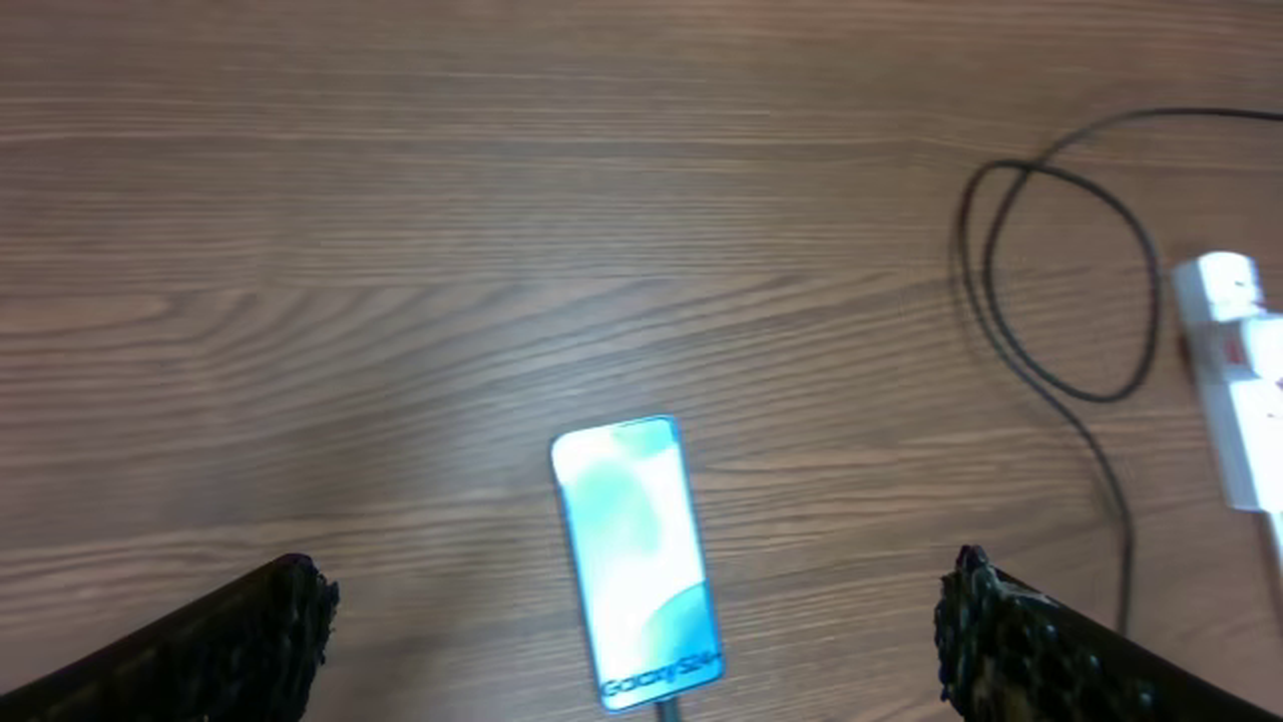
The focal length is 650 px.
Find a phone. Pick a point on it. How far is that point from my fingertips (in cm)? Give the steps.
Where the fingertips would meet: at (636, 593), depth ≈ 9.5 cm
Phone: at (616, 462), depth ≈ 38.3 cm
Ahead = object depth − fingertip depth = 38.3 − 9.5 = 28.8 cm
Right of the fingertips ≈ -1.5 cm
Down from the fingertips ≈ 2.5 cm
Distance = √(ahead² + right² + down²) = √(28.8² + (-1.5)² + 2.5²) = 28.9 cm
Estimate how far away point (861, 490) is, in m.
0.433
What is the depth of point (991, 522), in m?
0.457
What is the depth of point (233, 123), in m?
0.363
